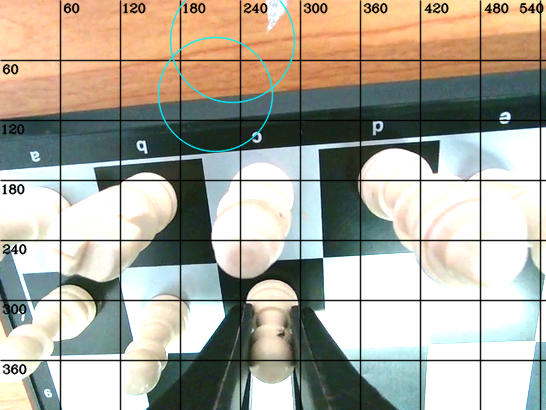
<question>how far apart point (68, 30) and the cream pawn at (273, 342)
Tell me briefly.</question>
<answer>Best guess: 0.107 metres.</answer>
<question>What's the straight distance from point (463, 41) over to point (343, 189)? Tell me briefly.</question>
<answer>Roughly 0.055 metres.</answer>
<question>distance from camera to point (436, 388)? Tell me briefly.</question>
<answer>About 0.107 metres.</answer>
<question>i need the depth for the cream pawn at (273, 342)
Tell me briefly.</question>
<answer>About 0.081 metres from the camera.</answer>
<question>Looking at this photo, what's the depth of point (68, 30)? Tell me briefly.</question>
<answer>About 0.099 metres.</answer>
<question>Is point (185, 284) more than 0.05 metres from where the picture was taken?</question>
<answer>yep</answer>
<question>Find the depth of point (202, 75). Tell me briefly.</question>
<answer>0.101 metres.</answer>
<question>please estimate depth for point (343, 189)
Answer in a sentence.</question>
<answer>It's 0.091 metres away.</answer>
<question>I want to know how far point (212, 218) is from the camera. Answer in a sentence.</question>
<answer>It's roughly 0.096 metres from the lens.</answer>
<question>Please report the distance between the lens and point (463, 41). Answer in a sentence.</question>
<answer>It's 0.094 metres away.</answer>
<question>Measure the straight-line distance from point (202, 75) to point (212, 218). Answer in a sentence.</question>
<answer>They're about 0.043 metres apart.</answer>
